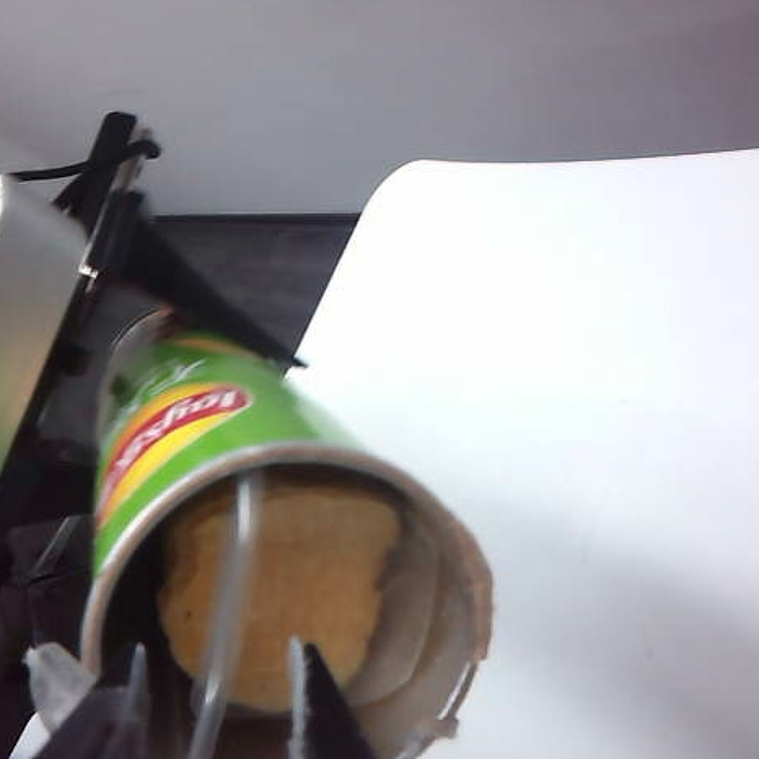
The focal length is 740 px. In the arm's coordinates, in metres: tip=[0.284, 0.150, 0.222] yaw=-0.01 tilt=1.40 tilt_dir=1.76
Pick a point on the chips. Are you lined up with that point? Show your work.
Chips: pixel (293, 570)
Where the gripper would land, going straight down: right of the picture
Gap right in the picture: about -0.025 m
Gap up in the picture: about 0.035 m
Picture right, in the arm's axes = (cos(yaw), sin(yaw)) = (cos(-0.01), sin(-0.01)) = (1.000, -0.010)
Picture up, in the arm's axes = (-sin(yaw), cos(yaw)) = (0.010, 1.000)
Move = gap right * picture right + gap up * picture up = -0.025 * (1.000, -0.010) + 0.035 * (0.010, 1.000) = (-0.025, 0.035) m
Target = tip + move = (0.284, 0.150) + (-0.025, 0.035) = (0.259, 0.185) m
Distance to move = sqrt((-0.025)^2 + 0.035^2) = 0.043 m
Lined up (within 0.02 m)? 0.043 >= 0.02, so no
